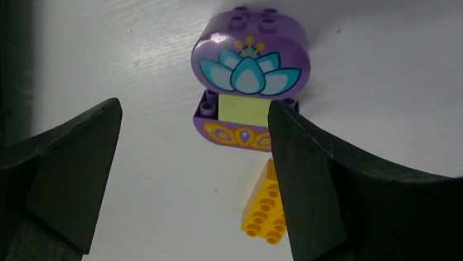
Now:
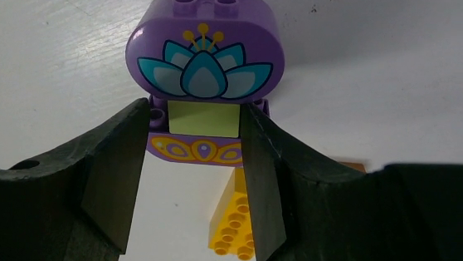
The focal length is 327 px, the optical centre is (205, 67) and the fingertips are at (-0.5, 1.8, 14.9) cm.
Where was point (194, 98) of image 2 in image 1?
[239, 93]
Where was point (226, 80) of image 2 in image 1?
[264, 80]
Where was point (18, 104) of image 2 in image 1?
[99, 93]
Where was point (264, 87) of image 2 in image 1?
[294, 87]
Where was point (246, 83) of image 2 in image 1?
[280, 83]
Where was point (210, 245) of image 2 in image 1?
[243, 226]
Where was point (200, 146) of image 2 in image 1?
[241, 133]
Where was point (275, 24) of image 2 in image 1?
[306, 40]
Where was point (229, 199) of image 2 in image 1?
[262, 184]
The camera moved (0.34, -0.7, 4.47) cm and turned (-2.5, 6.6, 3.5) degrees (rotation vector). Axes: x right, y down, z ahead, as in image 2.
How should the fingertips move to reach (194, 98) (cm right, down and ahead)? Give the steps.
Match in image 1: (239, 93)
Lens distortion: small
With the camera's turn undone = (239, 93) rotated by (2.5, -6.6, -3.5) degrees = (202, 78)
Parallax in y = 78 − 98 = -20 px
Pixels from centre = 78 − 67 = 11 px
Depth = (focal length × move down − pixels from centre × move ahead) / parallax = (327 × (-0.7) − 11 × 4.47) / (-20) = (-228.9 − 49.17) / (-20) = -278.07 / (-20) = 13.9 cm
Right of the camera = (x − centre x) × depth / focal length = (194 − 205) × 13.9 / 327 = -0.5 cm
Down from the camera = (y − centre y) × depth / focal length = (98 − 67) × 13.9 / 327 = 1.3 cm
Offset = (right, down, depth) − fingertips = (-0.5, 1.3, 13.9) − (-0.5, 1.8, 14.9) = (0.0, -0.5, -1.0) cm
If I closed now, would that point be between the fingertips? maybe
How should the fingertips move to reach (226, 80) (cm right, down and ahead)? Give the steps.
Match in image 1: (264, 80)
Lens distortion: small
With the camera's turn undone = (264, 80) rotated by (2.5, -6.6, -3.5) degrees = (226, 63)
Parallax in y = 63 − 80 = -17 px
Pixels from centre = 63 − 67 = -4 px
Depth = (focal length × move down − pixels from centre × move ahead) / parallax = (327 × (-0.7) − (-4) × 4.47) / (-17) = (-228.9 − (-17.88)) / (-17) = -211.02 / (-17) = 12.4 cm
Right of the camera = (x − centre x) × depth / focal length = (226 − 205) × 12.4 / 327 = 0.8 cm
Down from the camera = (y − centre y) × depth / focal length = (80 − 67) × 12.4 / 327 = 0.5 cm
Offset = (right, down, depth) − fingertips = (0.8, 0.5, 12.4) − (-0.5, 1.8, 14.9) = (1.3, -1.3, -2.5) cm
If I closed now, would that point be between the fingertips? no
